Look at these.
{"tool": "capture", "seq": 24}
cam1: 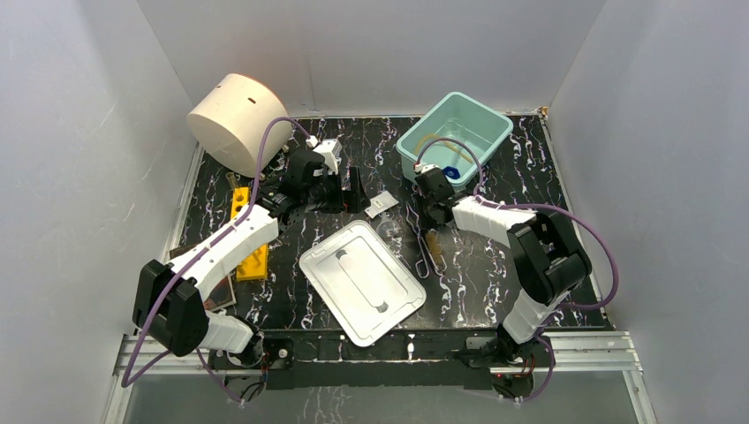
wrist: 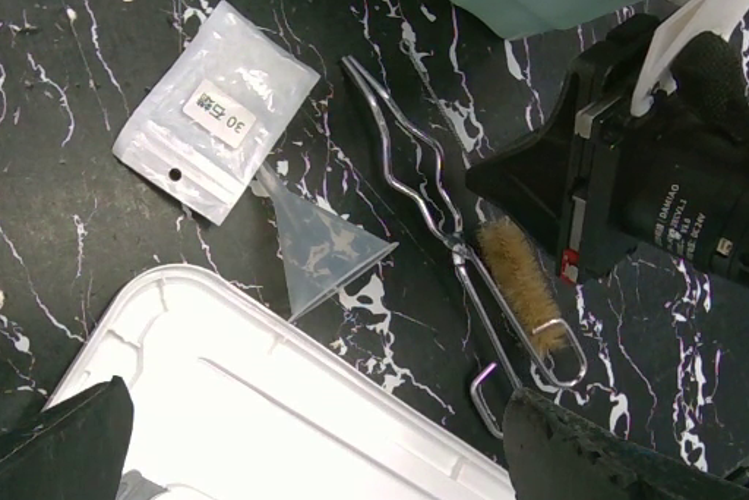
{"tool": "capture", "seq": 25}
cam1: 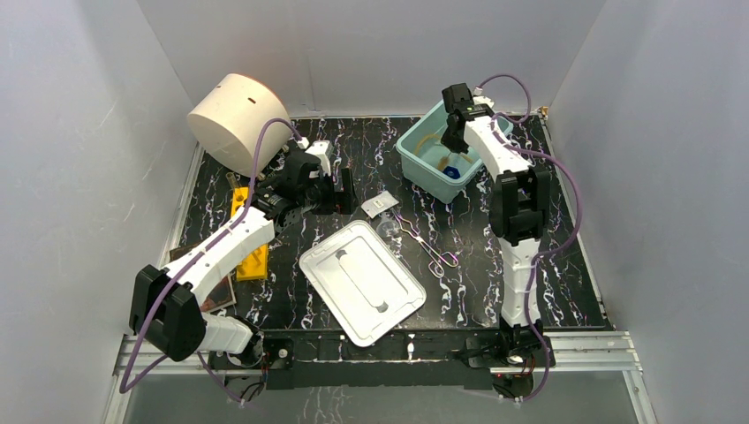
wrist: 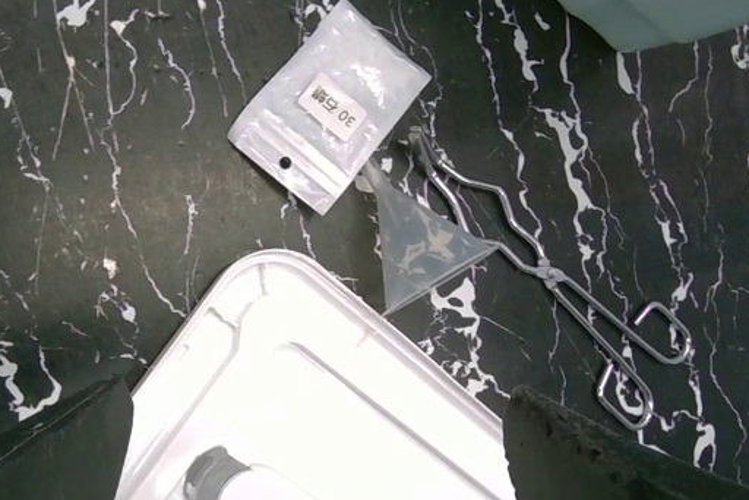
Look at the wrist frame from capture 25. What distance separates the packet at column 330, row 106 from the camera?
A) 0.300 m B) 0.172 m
A
